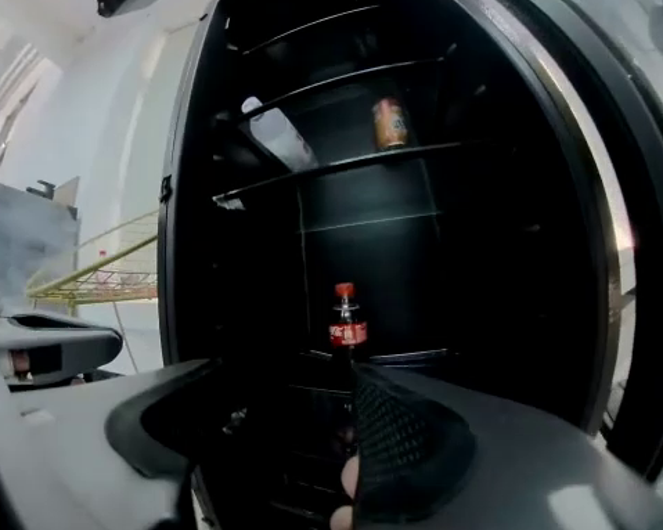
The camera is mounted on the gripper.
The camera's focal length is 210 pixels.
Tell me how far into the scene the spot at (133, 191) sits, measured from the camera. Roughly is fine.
29 inches
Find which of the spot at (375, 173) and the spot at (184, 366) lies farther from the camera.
The spot at (375, 173)
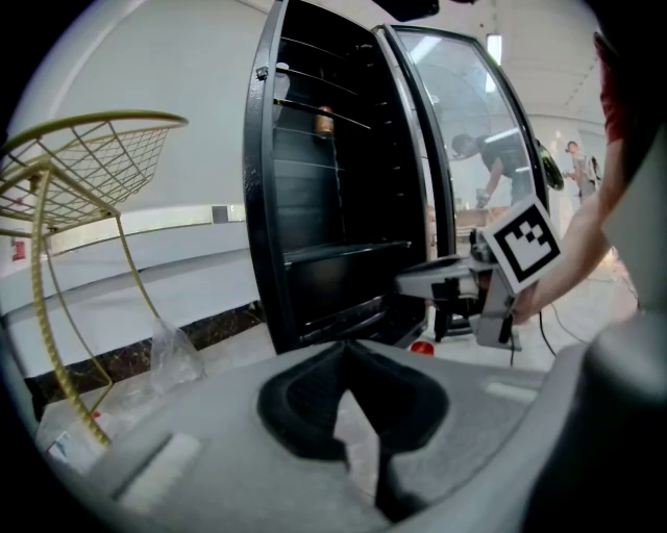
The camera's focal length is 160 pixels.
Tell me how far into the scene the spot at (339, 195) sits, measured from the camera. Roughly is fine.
22 inches
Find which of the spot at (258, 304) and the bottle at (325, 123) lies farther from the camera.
The spot at (258, 304)
